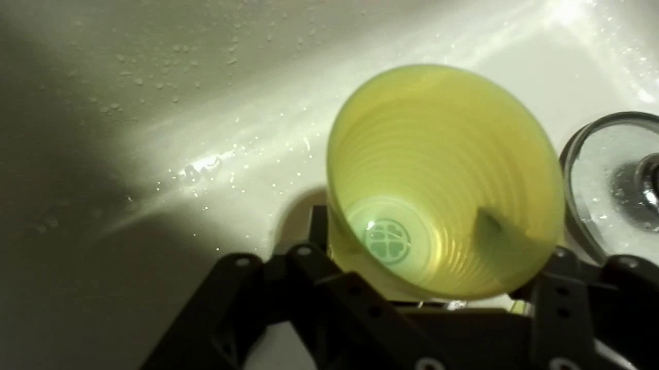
Okay, pixel 324,102 versus pixel 473,197: which one's closer to the camera?
pixel 473,197
Estimate depth: pixel 322,224. In inches, please.
Around 5.6 inches.
Can you see whether pixel 91,116 or pixel 402,351 is farther from the camera?
Pixel 91,116.
Give me the range from the camera to pixel 554,104. In inches, please.
Somewhere near 13.1 inches.
how far is it pixel 322,224 to pixel 479,196
In inches, please.
That's roughly 2.7 inches.
How far off is pixel 479,196 from whoever took this picture, in inches?
That's 6.2 inches.
How far is pixel 324,102 from pixel 402,351, in inches?
Roughly 9.7 inches in a straight line.
